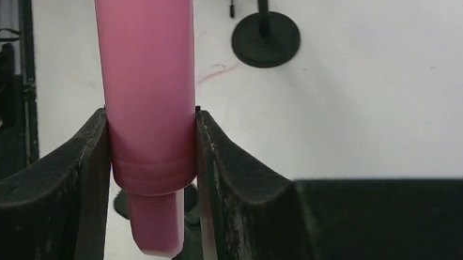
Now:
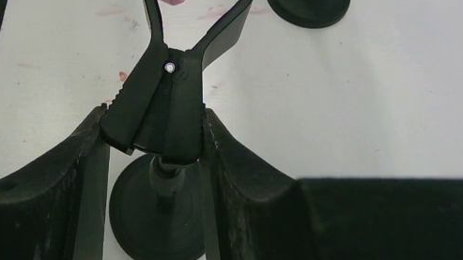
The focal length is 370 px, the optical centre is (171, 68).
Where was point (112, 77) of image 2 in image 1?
hidden
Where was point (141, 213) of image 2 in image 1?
out of view
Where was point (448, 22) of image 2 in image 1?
[385, 21]
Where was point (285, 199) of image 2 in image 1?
on the gripper
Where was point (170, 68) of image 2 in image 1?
moved
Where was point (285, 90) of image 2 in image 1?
[272, 123]
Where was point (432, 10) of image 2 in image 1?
[369, 16]
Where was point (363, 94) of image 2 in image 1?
[335, 103]
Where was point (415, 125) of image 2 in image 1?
[385, 114]
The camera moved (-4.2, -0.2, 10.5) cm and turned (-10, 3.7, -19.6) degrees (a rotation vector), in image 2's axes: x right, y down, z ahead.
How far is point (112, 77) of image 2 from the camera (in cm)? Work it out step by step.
Match in image 1: hidden, so can't triangulate
Depth by eye ~ 43.4 cm
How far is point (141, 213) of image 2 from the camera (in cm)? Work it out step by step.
Match in image 1: out of view, so can't triangulate
Depth by eye ~ 35.2 cm
